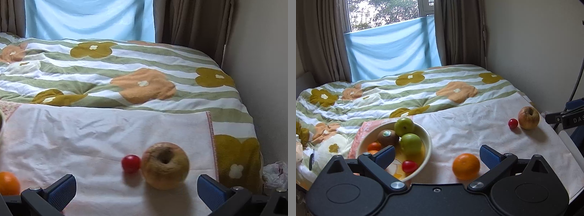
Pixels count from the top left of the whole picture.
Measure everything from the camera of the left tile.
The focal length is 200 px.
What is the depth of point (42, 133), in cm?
36.8
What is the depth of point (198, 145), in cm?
36.2
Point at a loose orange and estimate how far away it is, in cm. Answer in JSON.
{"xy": [5, 183], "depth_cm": 23.6}
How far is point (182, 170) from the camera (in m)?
0.27
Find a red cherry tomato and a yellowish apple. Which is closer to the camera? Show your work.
Red cherry tomato: at (130, 164), depth ~ 31.0 cm
Yellowish apple: at (165, 165), depth ~ 27.0 cm
Depths: 27.0 < 31.0
Closer: yellowish apple
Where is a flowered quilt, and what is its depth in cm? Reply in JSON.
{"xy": [92, 72], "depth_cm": 92.6}
